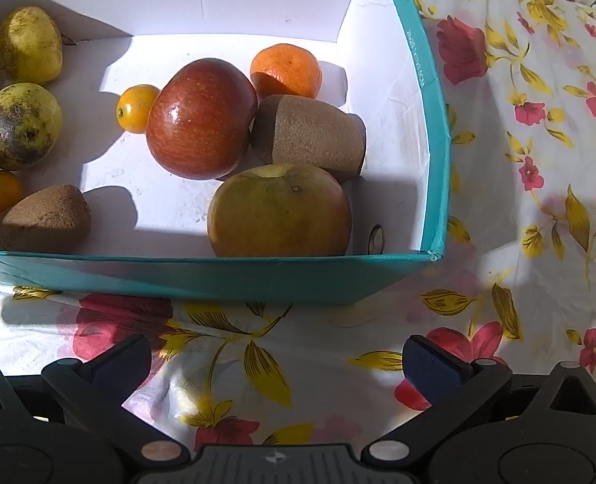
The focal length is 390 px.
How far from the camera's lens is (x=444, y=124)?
0.133 m

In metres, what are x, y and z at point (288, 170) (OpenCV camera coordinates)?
(-0.004, -0.034, 0.180)

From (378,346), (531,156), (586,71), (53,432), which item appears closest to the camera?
(53,432)

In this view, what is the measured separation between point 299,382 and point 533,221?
0.206 m

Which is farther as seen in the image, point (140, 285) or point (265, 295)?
point (265, 295)

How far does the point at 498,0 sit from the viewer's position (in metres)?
0.325

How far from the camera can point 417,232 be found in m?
0.146

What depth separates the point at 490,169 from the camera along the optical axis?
0.843ft

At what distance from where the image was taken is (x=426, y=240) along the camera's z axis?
127mm

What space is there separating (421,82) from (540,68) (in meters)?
0.265

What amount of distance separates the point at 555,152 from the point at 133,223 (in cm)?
33.5

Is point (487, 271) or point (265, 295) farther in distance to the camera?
point (487, 271)

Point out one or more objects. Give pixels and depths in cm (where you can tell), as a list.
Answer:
- little yellow fruit [136, 107]: 20.8 cm
- brown kiwi [40, 220]: 17.5 cm
- teal box [166, 274]
- red apple [201, 119]: 17.5 cm
- flowered tablecloth [554, 166]: 27.0 cm
- green-yellow apple [279, 211]: 16.2 cm

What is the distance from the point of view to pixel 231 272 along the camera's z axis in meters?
0.126

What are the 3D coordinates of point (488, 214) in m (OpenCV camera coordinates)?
(0.133, -0.019, 0.247)

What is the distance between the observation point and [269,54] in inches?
8.73

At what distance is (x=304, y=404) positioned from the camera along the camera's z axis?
20.1 cm

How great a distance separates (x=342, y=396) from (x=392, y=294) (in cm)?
6.6
